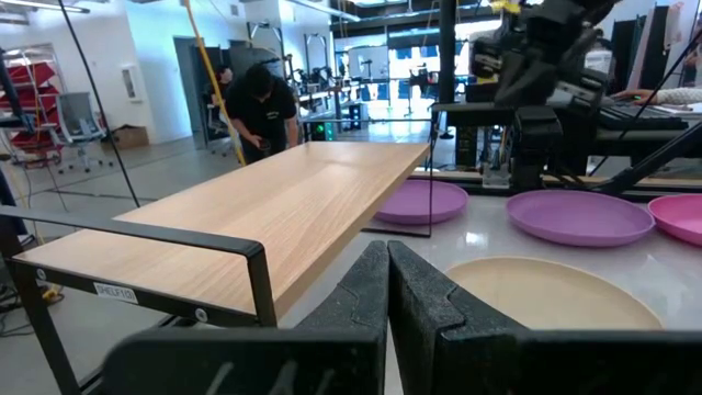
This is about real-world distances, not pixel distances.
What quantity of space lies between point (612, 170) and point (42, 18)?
532.1 cm

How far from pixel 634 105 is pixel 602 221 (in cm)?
72.0

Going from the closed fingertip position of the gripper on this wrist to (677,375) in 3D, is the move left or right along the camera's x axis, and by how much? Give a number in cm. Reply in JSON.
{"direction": "right", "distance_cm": 2.1}

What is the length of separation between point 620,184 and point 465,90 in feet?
1.790

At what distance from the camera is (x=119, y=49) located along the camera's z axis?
13.818 feet

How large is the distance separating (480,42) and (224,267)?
480 mm

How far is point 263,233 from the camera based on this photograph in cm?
26.7

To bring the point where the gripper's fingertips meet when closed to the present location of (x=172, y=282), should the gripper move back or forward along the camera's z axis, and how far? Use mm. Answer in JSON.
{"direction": "forward", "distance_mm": 84}

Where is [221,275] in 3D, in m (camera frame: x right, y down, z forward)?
(-0.075, 0.043, 0.200)

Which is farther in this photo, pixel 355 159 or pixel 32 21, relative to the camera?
pixel 32 21

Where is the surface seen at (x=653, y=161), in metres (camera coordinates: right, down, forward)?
(0.520, -0.067, 0.610)

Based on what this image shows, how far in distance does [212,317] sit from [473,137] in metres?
1.059

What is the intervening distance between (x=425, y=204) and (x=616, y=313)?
36.1 cm

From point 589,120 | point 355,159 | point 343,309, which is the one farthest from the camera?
point 589,120

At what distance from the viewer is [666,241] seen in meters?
0.490

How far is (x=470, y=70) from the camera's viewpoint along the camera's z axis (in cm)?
54.8

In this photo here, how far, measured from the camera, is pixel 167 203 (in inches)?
13.32

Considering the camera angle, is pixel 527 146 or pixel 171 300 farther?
pixel 527 146

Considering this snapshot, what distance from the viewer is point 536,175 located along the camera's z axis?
677 millimetres

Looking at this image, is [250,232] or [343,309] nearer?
[343,309]

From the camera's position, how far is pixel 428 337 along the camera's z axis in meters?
0.062

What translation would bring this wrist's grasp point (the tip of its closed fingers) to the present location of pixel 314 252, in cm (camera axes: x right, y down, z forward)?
(-3.6, 1.5, 12.5)

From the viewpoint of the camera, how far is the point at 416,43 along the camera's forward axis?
374.1 cm

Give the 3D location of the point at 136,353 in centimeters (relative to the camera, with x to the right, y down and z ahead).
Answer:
(-2.1, 1.5, 3.4)

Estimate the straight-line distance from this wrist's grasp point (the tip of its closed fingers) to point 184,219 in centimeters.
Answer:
24.4

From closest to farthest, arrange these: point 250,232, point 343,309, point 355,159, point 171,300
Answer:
1. point 343,309
2. point 171,300
3. point 250,232
4. point 355,159

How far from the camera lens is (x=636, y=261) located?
44.8cm
